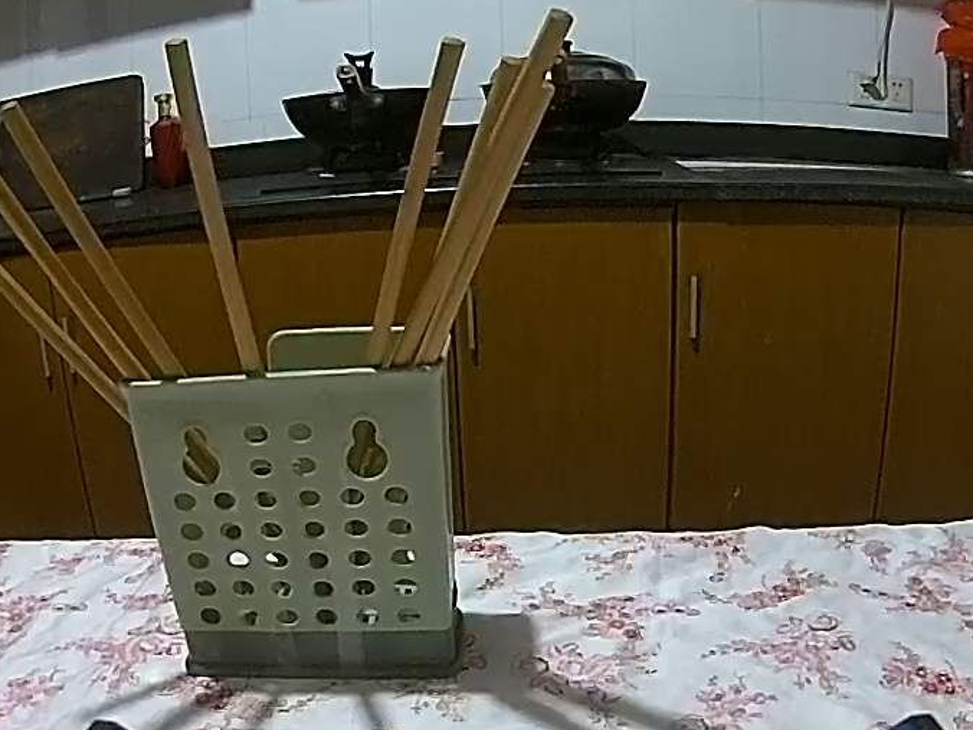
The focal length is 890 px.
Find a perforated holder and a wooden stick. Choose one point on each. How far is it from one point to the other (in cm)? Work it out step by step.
Perforated holder: at (300, 491), depth ≈ 35.5 cm
Wooden stick: at (19, 127), depth ≈ 25.0 cm
Offset in the image plane ≈ 14.9 cm
Depth offset = 35.5 − 25.0 = 10.5 cm
Total distance = √(offset in the image plane² + depth offset²) = √(14.9² + 10.5²) = 18.2 cm
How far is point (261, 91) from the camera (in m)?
1.878
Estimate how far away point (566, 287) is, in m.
1.490
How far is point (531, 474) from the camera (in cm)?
162.6
